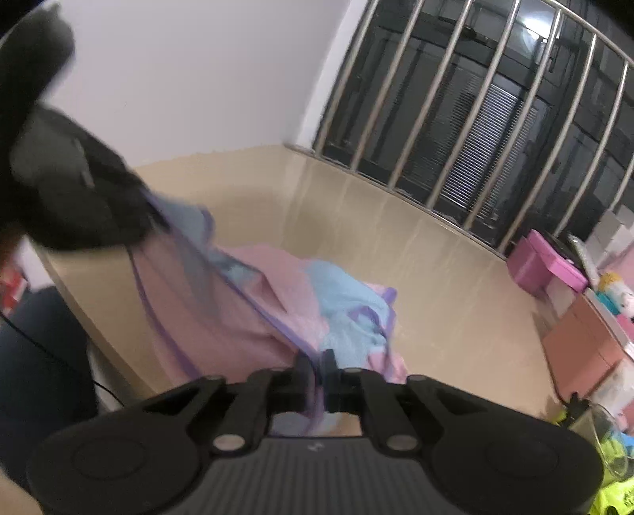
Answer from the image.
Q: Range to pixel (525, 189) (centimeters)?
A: 71.6
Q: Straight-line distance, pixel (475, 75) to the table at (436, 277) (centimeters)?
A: 69.0
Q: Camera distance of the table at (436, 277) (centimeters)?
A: 50.6
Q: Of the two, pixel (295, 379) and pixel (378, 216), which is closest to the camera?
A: pixel (295, 379)
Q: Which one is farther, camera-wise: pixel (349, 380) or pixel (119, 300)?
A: pixel (119, 300)
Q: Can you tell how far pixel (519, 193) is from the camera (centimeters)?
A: 74.0
